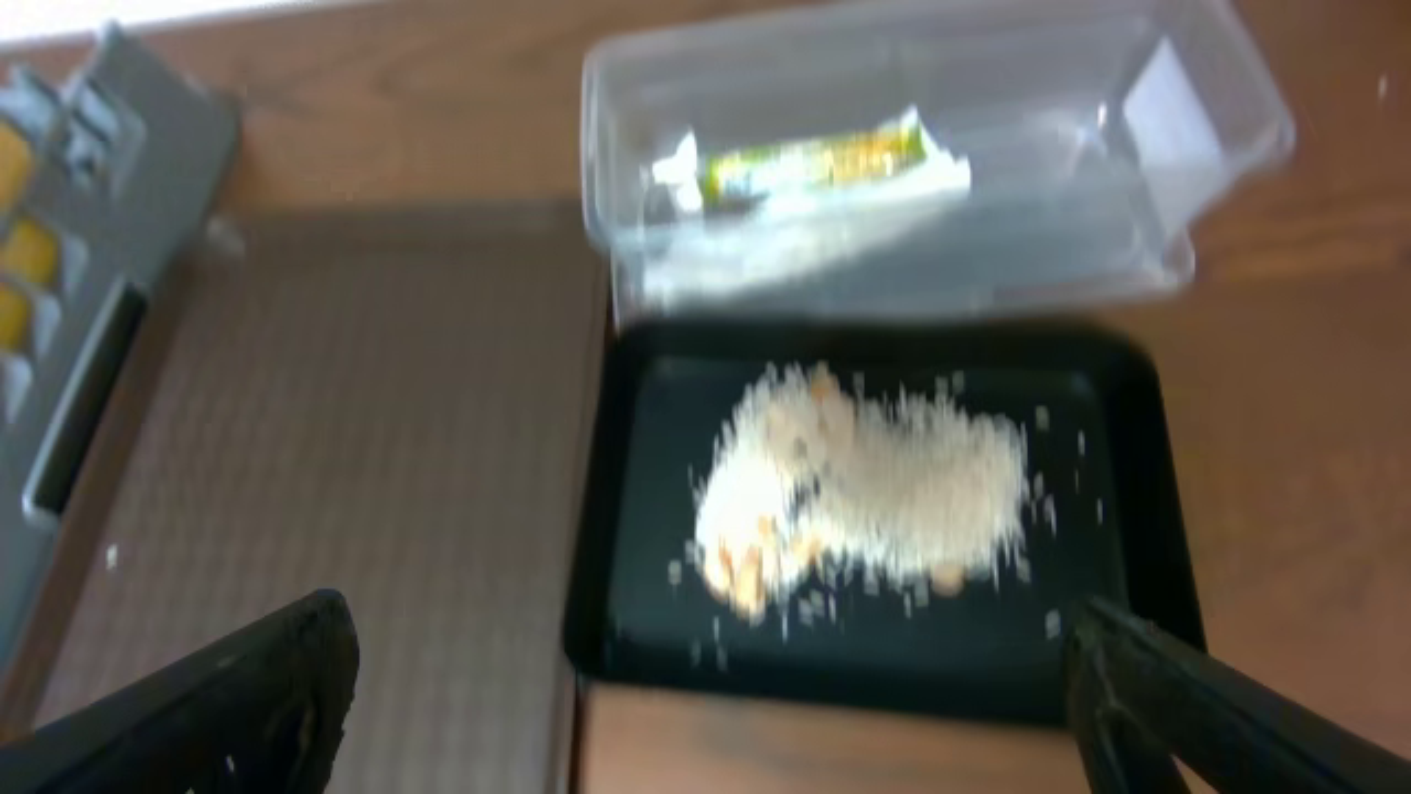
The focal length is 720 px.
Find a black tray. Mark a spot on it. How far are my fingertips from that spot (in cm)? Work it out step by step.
Where the fingertips would meet: pixel (697, 656), depth: about 9.5 cm
Black tray: pixel (962, 660), depth: about 33.2 cm
Forward = object depth - fingertip depth = 33.2 - 9.5 = 23.7 cm
Right of the fingertips: about 12.3 cm
Down from the fingertips: about 8.9 cm
Straight-line distance = sqrt(forward^2 + right^2 + down^2) = sqrt(23.7^2 + 12.3^2 + 8.9^2) = 28.1 cm
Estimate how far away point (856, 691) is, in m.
0.331
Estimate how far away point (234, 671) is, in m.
0.073
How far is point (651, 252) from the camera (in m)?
0.389
